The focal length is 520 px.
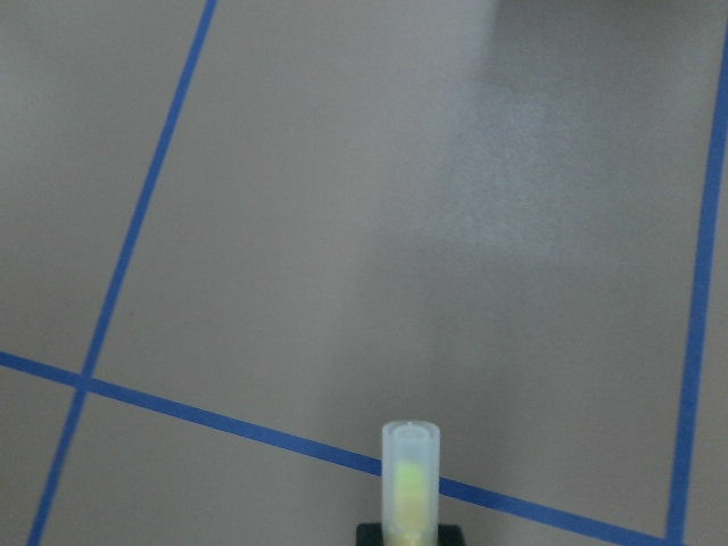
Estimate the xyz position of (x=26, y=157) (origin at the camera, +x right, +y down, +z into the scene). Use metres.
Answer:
(-0.276, -0.093, 0.429)

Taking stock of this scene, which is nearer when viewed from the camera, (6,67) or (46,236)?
(46,236)

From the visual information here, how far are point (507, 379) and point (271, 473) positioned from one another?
16.6 centimetres

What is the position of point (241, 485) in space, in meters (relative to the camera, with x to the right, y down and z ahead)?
(-0.081, 0.141, 0.345)

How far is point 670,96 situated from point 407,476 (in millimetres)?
338

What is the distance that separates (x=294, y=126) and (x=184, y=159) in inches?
3.50

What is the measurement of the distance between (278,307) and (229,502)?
5.18 inches

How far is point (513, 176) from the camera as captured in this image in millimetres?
362

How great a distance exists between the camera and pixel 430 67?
0.39m

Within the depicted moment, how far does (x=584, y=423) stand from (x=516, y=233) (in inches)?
5.01

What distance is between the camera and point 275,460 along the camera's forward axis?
13.60 inches

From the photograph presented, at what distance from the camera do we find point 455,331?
346mm

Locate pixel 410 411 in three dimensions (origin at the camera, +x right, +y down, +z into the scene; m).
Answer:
(0.030, 0.091, 0.340)

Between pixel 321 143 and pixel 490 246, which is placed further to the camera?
pixel 321 143

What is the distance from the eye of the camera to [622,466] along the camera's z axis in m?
0.31

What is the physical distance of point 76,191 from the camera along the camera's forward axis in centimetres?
41.4

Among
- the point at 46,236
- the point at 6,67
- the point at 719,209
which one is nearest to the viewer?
the point at 719,209

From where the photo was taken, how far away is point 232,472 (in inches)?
13.70

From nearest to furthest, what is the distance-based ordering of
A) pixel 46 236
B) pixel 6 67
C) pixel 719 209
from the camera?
1. pixel 719 209
2. pixel 46 236
3. pixel 6 67

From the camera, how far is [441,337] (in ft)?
1.14

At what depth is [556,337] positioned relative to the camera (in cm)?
33.6

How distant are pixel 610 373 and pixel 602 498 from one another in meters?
0.07

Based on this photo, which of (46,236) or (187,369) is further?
(46,236)
